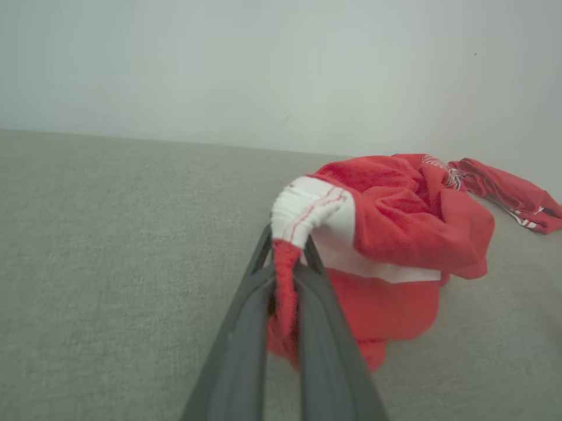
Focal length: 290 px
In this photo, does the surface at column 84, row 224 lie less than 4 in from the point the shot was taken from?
no
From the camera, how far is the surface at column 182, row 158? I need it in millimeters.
Estimated at 340 mm.
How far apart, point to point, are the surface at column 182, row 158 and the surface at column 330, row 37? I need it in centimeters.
~36.1 cm
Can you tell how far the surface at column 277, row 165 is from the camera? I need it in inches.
The camera is 14.9 in from the surface at column 277, row 165.
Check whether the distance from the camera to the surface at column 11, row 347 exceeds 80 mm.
yes
